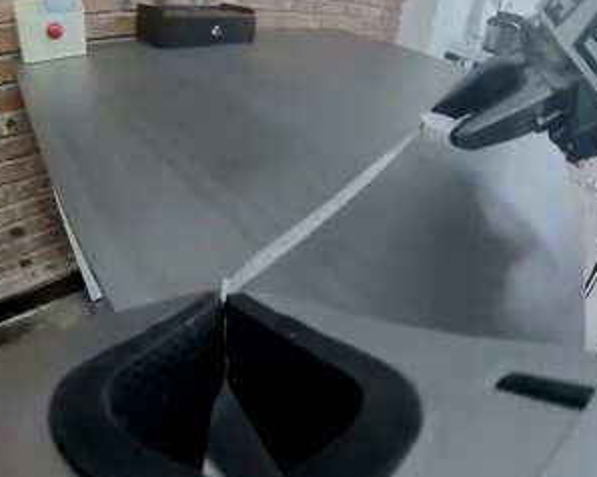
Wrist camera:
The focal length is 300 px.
- which farther the tape at (323, 209) or the surface at (169, 279): tape at (323, 209)
- depth diff the surface at (371, 49) - the surface at (133, 57) (m): 0.393
- estimated depth of the surface at (27, 1) (m): 0.253
- farther item, the surface at (203, 43) vs the surface at (199, 237): surface at (203, 43)
- the surface at (323, 209) z distance from camera (m): 0.218
- the tape at (323, 209) / the surface at (199, 237) distance (m): 0.090
